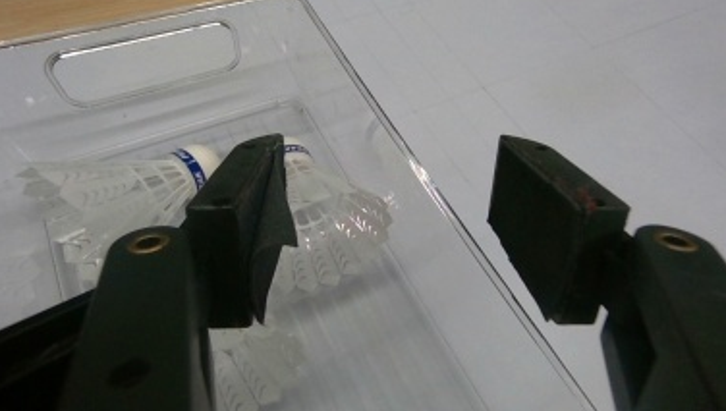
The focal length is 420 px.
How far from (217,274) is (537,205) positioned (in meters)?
0.069

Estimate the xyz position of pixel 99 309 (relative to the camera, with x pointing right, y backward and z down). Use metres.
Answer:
(-0.036, -0.057, 0.014)

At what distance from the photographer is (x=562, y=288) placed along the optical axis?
0.086 metres

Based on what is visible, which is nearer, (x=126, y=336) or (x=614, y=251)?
(x=126, y=336)

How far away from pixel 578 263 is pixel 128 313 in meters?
0.079

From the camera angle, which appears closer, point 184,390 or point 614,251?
point 184,390

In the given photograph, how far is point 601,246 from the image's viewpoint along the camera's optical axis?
0.082m

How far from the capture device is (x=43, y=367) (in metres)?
0.063

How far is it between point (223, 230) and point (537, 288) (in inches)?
2.72

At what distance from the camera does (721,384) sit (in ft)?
0.162

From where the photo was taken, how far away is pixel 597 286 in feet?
0.280

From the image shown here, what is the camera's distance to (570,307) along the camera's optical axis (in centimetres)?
8.8

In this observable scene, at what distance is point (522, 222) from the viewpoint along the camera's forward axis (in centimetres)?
10.0

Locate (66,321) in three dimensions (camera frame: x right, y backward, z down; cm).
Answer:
(-4.8, -6.9, 1.9)

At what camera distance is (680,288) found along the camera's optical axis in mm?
64

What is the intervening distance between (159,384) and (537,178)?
81 millimetres

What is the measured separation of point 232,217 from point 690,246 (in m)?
0.082

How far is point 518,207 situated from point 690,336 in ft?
0.162

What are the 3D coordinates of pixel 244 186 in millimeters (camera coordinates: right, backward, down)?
(-23, -82, -4)

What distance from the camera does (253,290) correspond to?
0.271 feet

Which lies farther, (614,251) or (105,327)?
(614,251)
